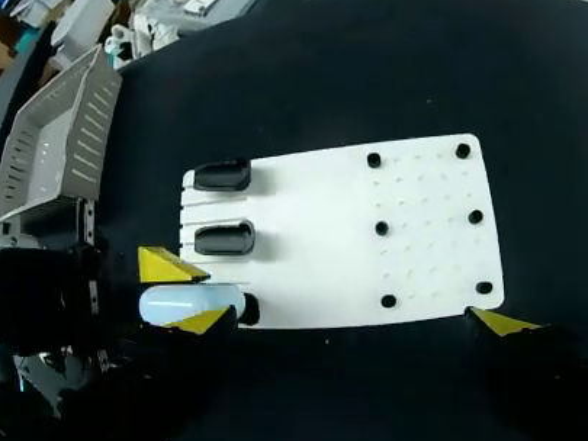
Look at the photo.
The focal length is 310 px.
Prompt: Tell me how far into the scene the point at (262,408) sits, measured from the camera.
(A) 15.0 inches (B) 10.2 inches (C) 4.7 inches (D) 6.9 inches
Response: B

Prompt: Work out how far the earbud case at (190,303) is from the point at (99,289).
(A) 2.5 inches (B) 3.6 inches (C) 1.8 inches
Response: B

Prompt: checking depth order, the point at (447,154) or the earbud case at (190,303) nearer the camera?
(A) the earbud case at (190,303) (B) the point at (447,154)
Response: A

